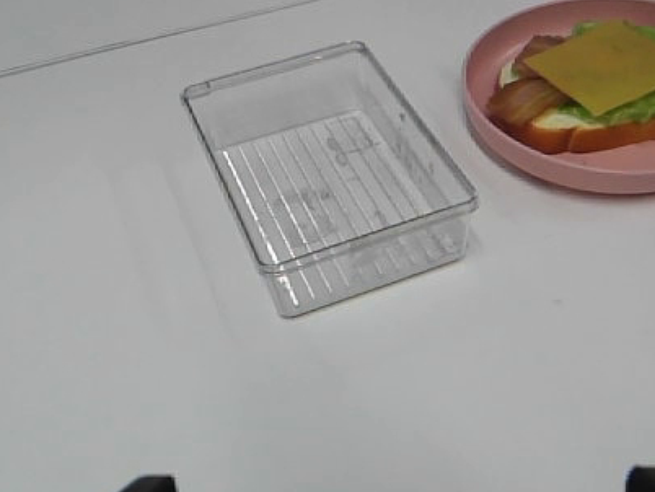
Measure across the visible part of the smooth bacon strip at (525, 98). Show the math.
True size ≈ 4.6 cm
Edges: (490, 118), (550, 85)
Apparent size = √((550 − 490)² + (118 − 85)²) = 68 px
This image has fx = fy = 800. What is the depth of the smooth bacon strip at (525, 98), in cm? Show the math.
Distance = focal length × true size / apparent size = 800 × 4.6 / 68 = 54.1 cm
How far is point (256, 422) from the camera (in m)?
0.425
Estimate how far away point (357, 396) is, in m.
0.433
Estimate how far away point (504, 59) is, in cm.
61.5
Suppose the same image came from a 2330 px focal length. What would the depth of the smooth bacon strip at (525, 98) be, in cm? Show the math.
Distance = focal length × true size / apparent size = 2330 × 4.6 / 68 = 157.6 cm
